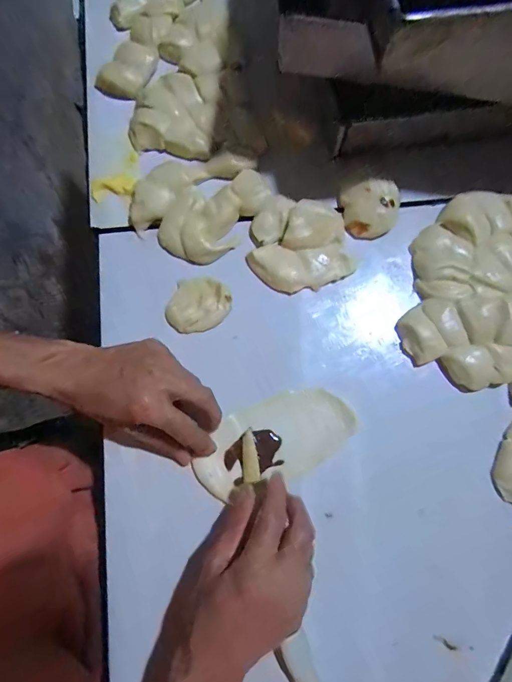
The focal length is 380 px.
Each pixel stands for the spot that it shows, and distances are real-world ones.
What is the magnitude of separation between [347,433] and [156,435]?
17.5 centimetres

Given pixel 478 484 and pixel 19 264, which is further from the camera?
pixel 19 264

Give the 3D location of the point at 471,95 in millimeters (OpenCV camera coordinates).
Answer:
(196, -224, 345)

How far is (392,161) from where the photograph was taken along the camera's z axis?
400mm

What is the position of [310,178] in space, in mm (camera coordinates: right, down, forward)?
(58, -172, 399)

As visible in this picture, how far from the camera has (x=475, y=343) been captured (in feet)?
1.17

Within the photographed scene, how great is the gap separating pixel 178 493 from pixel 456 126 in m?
0.49

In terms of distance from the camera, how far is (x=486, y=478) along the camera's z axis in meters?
0.36

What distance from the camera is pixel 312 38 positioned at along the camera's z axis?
12.25 inches

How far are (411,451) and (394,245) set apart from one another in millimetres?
221

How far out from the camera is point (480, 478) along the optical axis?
14.39 inches

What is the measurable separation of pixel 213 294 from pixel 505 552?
0.36 metres

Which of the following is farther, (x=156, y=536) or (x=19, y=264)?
(x=19, y=264)

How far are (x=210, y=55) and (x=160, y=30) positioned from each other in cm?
7.1

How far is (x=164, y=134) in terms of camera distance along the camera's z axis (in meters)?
0.40

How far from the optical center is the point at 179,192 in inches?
15.50

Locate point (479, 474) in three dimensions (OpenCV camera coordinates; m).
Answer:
(0.217, 0.130, 0.367)

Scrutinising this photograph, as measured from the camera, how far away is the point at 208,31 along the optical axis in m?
0.42

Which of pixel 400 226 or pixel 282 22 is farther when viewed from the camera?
pixel 400 226

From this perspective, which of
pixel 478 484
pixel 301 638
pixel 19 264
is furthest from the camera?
pixel 19 264

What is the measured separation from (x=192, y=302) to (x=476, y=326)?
0.897ft

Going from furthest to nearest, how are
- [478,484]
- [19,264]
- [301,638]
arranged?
[19,264] > [301,638] > [478,484]

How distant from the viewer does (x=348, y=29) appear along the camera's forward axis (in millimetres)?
297
